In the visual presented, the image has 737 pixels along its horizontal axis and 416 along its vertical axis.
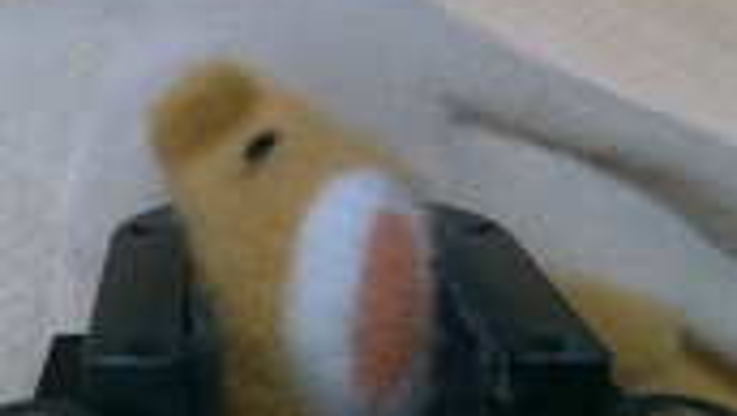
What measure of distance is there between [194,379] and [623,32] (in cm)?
14.7

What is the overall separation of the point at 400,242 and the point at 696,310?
0.195ft

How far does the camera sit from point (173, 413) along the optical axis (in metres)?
0.070

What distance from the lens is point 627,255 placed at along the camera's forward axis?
0.436 ft

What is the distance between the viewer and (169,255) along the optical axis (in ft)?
0.289

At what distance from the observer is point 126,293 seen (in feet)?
0.262

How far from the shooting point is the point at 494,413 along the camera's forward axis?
0.075 metres

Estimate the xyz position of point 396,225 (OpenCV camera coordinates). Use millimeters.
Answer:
(2, 2, 91)

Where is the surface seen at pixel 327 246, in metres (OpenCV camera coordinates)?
(-0.004, 0.004, 0.088)

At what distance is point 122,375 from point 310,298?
0.022m

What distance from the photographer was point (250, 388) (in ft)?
0.289

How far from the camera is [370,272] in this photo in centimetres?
8.8

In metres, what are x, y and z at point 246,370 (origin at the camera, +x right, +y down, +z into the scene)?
(-0.012, 0.016, 0.088)

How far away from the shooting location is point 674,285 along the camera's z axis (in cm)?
13.3

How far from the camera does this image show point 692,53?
197 mm
